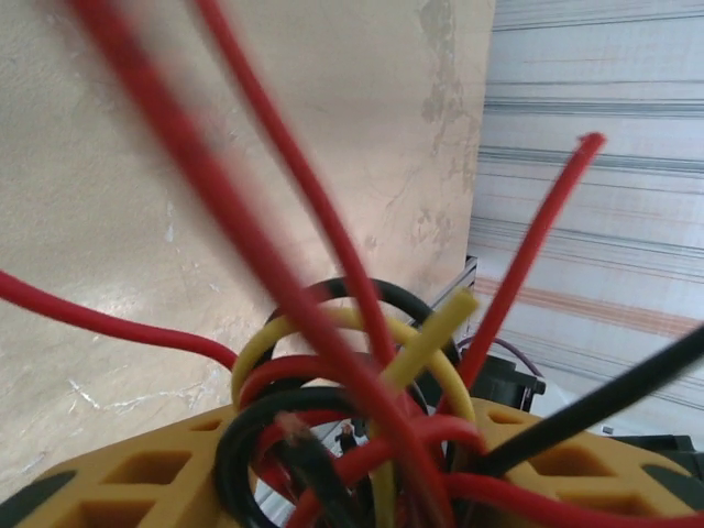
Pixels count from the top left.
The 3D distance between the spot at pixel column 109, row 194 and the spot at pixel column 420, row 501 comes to 175 mm.
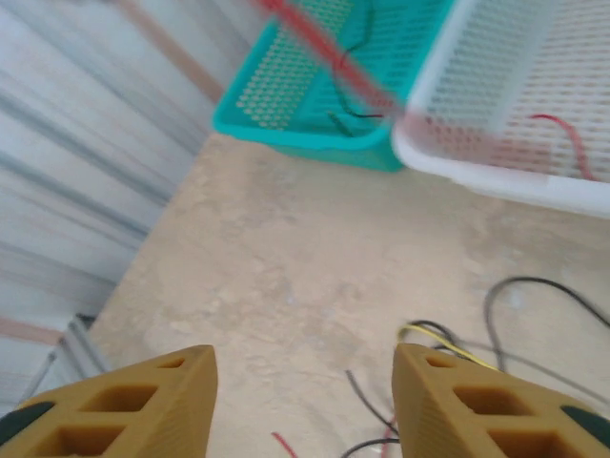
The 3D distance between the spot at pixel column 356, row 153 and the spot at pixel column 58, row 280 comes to 546 mm.
